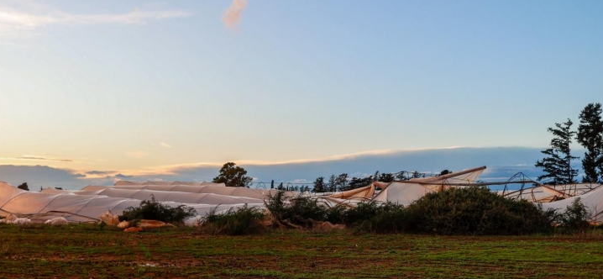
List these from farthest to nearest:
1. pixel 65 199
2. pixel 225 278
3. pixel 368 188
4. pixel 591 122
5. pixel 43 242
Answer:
pixel 591 122 → pixel 368 188 → pixel 65 199 → pixel 43 242 → pixel 225 278

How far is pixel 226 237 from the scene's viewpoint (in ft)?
65.0

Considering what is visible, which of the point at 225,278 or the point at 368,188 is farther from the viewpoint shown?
the point at 368,188

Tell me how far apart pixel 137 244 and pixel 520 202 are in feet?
45.2

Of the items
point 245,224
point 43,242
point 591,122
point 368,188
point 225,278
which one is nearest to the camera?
point 225,278

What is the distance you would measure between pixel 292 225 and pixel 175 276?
41.2 ft

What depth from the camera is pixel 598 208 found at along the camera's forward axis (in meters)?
26.3

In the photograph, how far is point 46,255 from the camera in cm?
1411

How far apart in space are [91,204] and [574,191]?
26555 mm

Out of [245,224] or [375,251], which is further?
[245,224]

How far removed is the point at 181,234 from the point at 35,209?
1048cm

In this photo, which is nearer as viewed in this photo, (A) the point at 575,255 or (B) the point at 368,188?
(A) the point at 575,255

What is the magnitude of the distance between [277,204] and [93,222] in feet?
25.4

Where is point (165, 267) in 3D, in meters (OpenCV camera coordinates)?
(-2.58, 2.44, 12.24)

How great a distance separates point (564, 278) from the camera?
11.1m

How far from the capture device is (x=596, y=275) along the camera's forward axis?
11.4 m

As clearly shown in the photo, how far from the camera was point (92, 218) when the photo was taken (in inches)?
1049

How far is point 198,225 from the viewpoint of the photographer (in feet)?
75.5

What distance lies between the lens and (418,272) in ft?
38.3

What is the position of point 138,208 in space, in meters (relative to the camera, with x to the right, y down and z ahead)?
(-6.28, 2.68, 24.83)

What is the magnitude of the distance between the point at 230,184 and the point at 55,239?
38.6 meters

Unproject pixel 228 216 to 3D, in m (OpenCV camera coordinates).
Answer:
(-2.43, 2.57, 21.44)

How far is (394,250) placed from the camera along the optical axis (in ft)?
51.3
